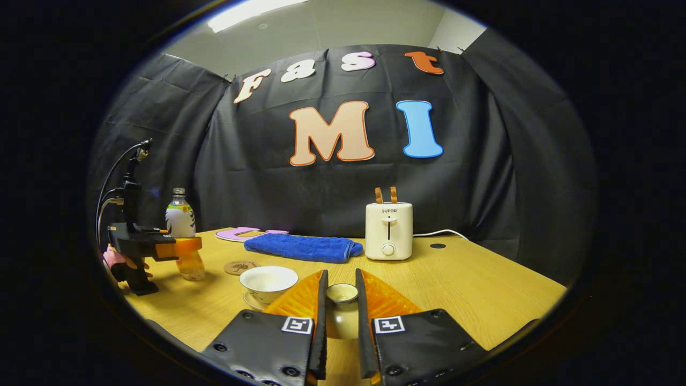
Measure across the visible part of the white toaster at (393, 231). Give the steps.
True size: about 12.7 cm
Edges: (365, 231), (412, 231)
Size in pixels = 412 - 365 = 47 px
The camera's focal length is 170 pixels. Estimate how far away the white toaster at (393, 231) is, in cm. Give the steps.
Distance = focal length * true size / size in pixels = 170 * 12.7 / 47 = 45.9 cm
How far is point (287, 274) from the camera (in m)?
0.24
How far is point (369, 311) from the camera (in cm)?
7.1
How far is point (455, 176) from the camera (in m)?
0.62
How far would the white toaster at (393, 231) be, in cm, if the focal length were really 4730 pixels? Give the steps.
Distance = focal length * true size / size in pixels = 4730 * 12.7 / 47 = 1278.1 cm
